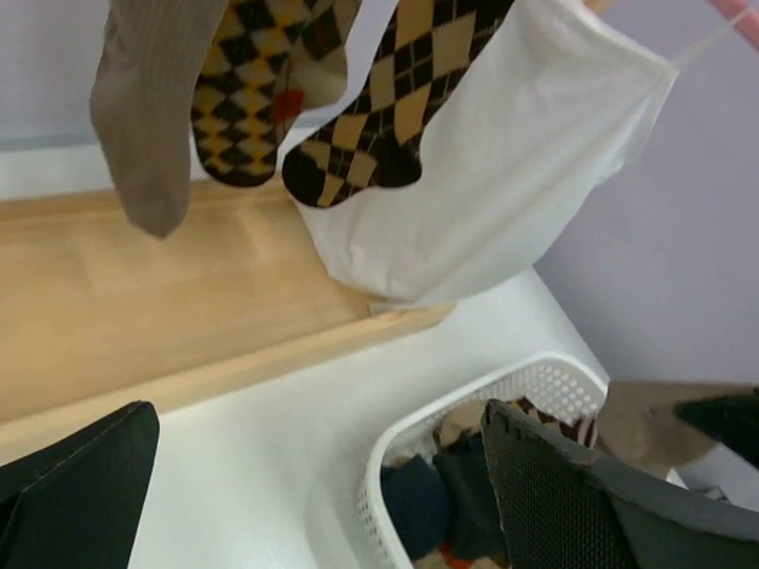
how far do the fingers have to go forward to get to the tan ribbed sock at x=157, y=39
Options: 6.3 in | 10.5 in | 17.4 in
10.5 in
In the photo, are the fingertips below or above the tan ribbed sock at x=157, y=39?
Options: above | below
below
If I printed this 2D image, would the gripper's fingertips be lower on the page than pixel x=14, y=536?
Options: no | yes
no
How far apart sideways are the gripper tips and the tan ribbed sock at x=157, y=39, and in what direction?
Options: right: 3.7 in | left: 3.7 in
left: 3.7 in
